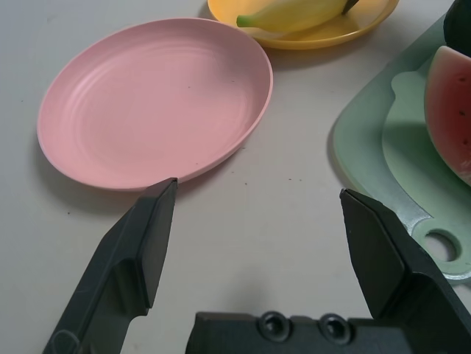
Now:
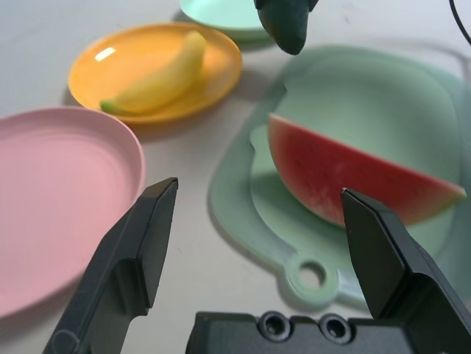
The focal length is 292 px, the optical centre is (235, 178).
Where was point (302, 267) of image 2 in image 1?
[429, 234]
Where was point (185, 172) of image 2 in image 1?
[310, 108]
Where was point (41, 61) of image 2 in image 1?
out of view
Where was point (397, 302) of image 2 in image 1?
on the gripper
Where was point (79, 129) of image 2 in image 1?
[211, 45]
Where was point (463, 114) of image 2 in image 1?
out of view
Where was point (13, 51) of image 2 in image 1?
out of view
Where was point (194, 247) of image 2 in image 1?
[308, 182]
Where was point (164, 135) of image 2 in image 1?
[294, 64]
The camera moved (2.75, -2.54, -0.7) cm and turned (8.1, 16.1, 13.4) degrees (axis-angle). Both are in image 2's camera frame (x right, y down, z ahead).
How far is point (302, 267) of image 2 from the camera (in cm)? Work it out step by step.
Same point in image 1: (429, 234)
Lens distortion: small
Corrected for the turn = (429, 234) rotated by (-8.1, -16.1, -13.4) degrees = (342, 234)
Shift in x = 342 − 302 = 40 px
Pixels from centre = 342 − 235 = 107 px
Depth = (focal length × move right − pixels from centre × move ahead) ÷ shift = (292 × 2.75 − 107 × (-0.7)) ÷ 40 = (803 − (-74.9)) ÷ 40 = 877.9 ÷ 40 = 21.9 cm
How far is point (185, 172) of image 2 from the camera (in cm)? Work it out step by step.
Same point in image 1: (310, 108)
Lens distortion: small
Corrected for the turn = (310, 108) rotated by (-8.1, -16.1, -13.4) degrees = (214, 146)
Shift in x = 214 − 185 = 29 px
Pixels from centre = 214 − 235 = -21 px
Depth = (focal length × move right − pixels from centre × move ahead) ÷ shift = (292 × 2.75 − (-21) × (-0.7)) ÷ 29 = (803 − 14.7) ÷ 29 = 788.3 ÷ 29 = 27.2 cm
